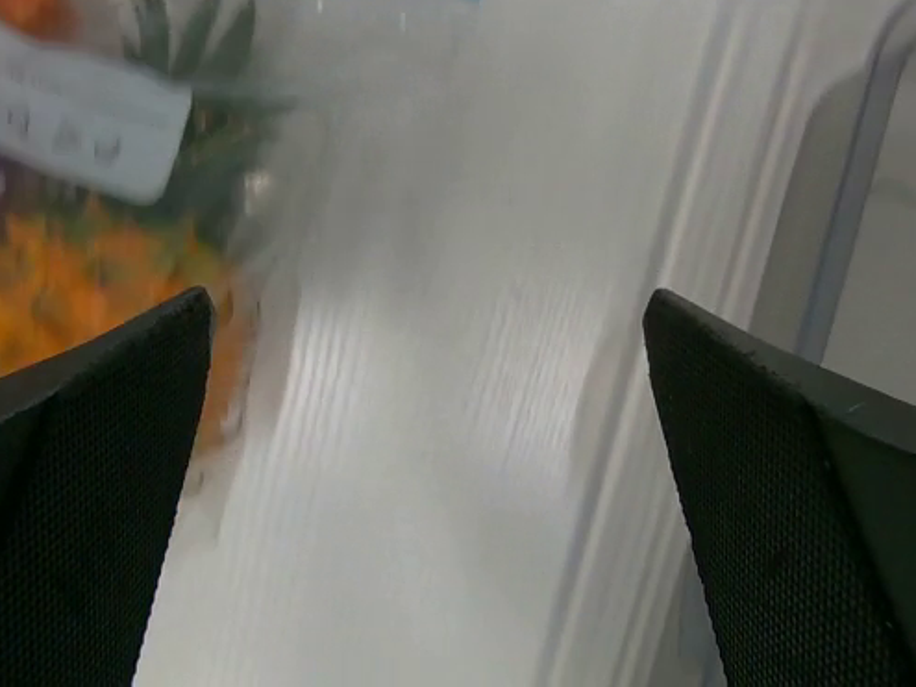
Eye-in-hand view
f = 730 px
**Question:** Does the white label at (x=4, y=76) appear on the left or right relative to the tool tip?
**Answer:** Left

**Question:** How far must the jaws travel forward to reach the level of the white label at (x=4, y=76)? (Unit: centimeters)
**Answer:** 11.7 centimeters

